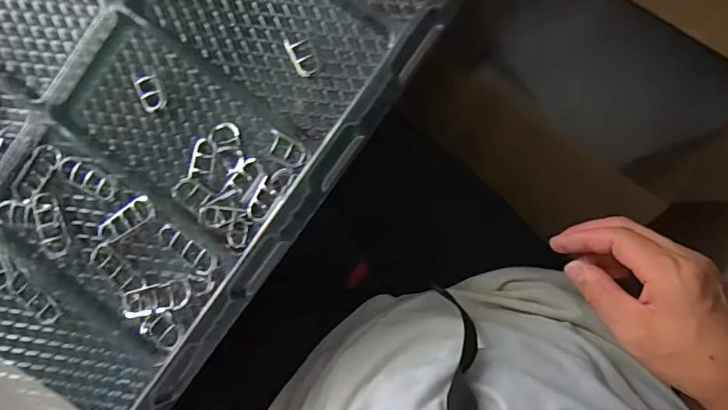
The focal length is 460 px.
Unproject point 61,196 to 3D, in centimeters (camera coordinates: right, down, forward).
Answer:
(-25.1, -0.7, 37.8)

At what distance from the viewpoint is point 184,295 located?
0.364m

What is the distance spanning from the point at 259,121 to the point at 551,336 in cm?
29.9

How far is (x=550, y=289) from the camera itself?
44.2 cm

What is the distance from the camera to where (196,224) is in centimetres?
35.8

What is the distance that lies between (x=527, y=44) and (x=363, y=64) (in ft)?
2.172

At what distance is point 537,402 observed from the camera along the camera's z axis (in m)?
0.314

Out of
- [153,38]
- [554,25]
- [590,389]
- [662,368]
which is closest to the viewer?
[662,368]

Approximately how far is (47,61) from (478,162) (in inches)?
26.40

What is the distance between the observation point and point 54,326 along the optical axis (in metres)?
0.378

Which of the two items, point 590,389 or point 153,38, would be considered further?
point 153,38

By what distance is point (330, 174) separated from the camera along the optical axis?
34.7 centimetres

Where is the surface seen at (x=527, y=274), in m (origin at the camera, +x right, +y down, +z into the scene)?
(0.162, 0.069, 0.455)

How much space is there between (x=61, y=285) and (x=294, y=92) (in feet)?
0.818

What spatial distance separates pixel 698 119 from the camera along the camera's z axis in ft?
2.495

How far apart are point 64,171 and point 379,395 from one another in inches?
12.31

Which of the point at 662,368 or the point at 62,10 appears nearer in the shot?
the point at 662,368

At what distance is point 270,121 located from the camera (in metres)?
0.361

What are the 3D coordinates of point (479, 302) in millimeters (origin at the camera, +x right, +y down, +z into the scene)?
(109, 91, 429)

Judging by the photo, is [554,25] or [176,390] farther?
[554,25]

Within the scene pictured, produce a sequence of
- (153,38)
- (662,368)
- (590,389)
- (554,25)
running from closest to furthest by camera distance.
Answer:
(662,368), (590,389), (153,38), (554,25)

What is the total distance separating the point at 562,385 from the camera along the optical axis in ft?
1.083

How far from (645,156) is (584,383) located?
0.623 meters
